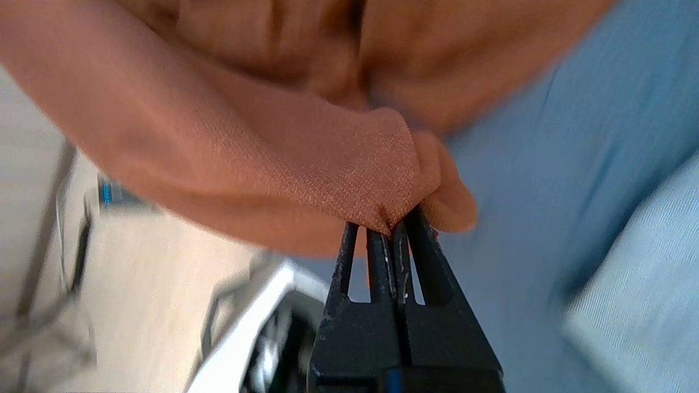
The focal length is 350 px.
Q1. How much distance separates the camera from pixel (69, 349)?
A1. 1231 millimetres

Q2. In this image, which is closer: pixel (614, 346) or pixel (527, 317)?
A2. pixel (614, 346)

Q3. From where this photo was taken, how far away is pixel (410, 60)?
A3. 249 millimetres

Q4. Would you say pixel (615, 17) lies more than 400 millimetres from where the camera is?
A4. no

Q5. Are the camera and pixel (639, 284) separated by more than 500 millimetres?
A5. no

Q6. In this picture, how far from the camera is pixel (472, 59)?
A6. 243 millimetres

